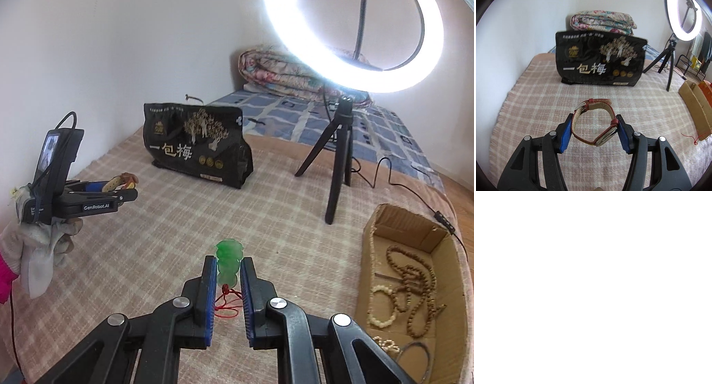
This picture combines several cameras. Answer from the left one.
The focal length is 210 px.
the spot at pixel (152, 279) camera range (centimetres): 25
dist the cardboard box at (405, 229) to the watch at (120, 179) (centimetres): 47
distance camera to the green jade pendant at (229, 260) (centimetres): 12
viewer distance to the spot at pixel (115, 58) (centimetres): 45
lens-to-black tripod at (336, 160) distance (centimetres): 31
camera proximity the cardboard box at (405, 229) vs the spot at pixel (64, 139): spot at pixel (64, 139)
